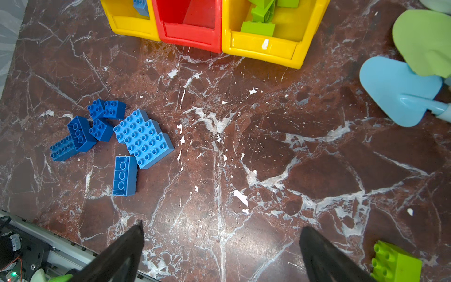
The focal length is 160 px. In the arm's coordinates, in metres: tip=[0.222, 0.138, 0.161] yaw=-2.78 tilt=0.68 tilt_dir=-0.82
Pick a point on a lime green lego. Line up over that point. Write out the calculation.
Lime green lego: at (262, 28)
Spot straight below the gripper: (247, 193)
Offset right in the picture ~ 0.031 m
Offset up in the picture ~ 0.221 m
Picture right, in the arm's axes = (cos(yaw), sin(yaw)) = (cos(-2.78), sin(-2.78)) = (-0.935, -0.354)
Picture up, in the arm's axes = (-sin(yaw), cos(yaw)) = (0.354, -0.935)
Move = offset right * picture right + offset up * picture up = 0.031 * (-0.935, -0.354) + 0.221 * (0.354, -0.935) = (0.049, -0.218) m
Goal = tip + move = (0.222, 0.138) + (0.049, -0.218) = (0.271, -0.080) m
Distance to move = sqrt(0.049**2 + (-0.218)**2) = 0.223 m
Lined up already (within 0.02 m)? 0.223 >= 0.02, so no
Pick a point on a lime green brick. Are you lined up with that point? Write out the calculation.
Lime green brick: at (262, 13)
Spot straight below the gripper: (247, 193)
Offset right in the picture ~ 0.032 m
Offset up in the picture ~ 0.245 m
Picture right, in the arm's axes = (cos(yaw), sin(yaw)) = (cos(-2.78), sin(-2.78)) = (-0.935, -0.354)
Picture up, in the arm's axes = (-sin(yaw), cos(yaw)) = (0.354, -0.935)
Move = offset right * picture right + offset up * picture up = 0.032 * (-0.935, -0.354) + 0.245 * (0.354, -0.935) = (0.057, -0.240) m
Goal = tip + move = (0.222, 0.138) + (0.057, -0.240) = (0.279, -0.102) m
Distance to move = sqrt(0.057**2 + (-0.240)**2) = 0.247 m
Lined up (within 0.02 m)? 0.247 >= 0.02, so no
